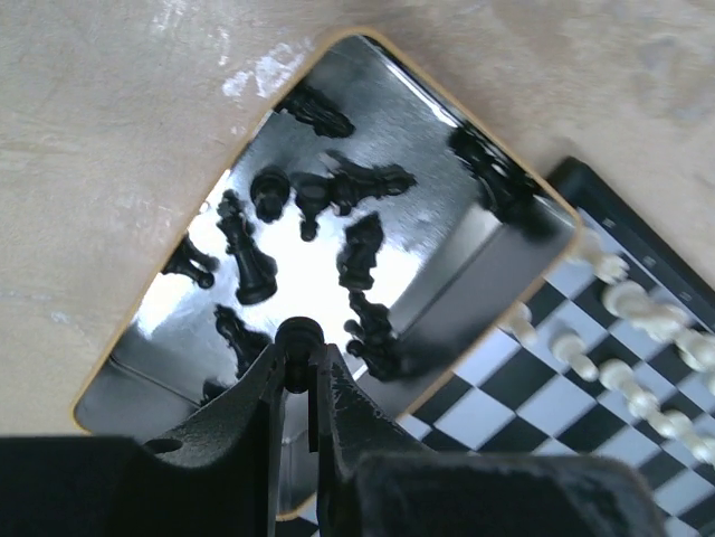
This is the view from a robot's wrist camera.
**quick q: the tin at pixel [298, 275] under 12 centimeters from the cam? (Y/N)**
N.

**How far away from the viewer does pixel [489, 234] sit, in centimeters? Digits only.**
22.4

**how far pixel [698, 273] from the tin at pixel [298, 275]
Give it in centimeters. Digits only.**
20.6

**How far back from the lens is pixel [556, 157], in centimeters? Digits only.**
21.7

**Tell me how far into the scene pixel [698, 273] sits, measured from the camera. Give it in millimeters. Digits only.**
256

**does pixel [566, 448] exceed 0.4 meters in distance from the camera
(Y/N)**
N.

